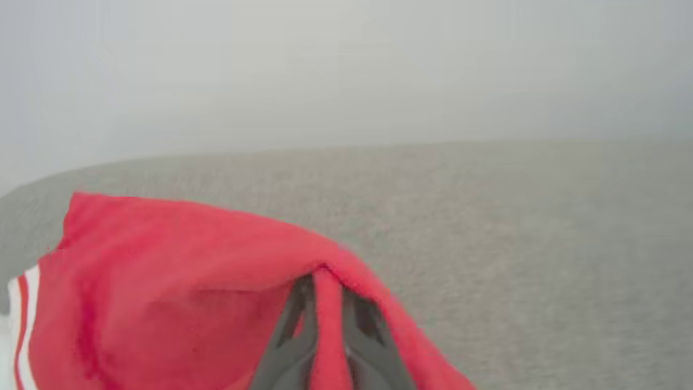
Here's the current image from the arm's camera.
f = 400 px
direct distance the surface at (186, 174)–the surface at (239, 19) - 18.4 centimetres.
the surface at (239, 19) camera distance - 39.1 centimetres.
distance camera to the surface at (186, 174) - 28.4 centimetres.
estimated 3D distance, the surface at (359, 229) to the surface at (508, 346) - 10.4 centimetres.
